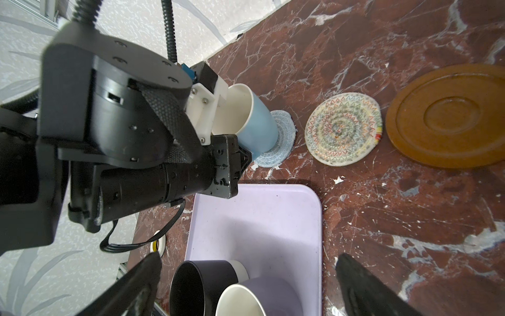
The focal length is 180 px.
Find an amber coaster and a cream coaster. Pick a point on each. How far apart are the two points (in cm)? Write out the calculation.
Amber coaster: pixel (448, 114), depth ≈ 19.2 cm
Cream coaster: pixel (344, 128), depth ≈ 26.1 cm
Difference in the image plane ≈ 7.5 cm
Depth difference = 26.1 − 19.2 = 6.9 cm
Total distance = √(difference in the image plane² + depth difference²) = √(7.5² + 6.9²) = 10.2 cm
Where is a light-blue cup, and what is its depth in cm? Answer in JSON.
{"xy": [256, 128], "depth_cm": 25.8}
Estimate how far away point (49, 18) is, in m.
0.564
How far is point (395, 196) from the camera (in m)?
0.211
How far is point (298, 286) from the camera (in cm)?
25.1
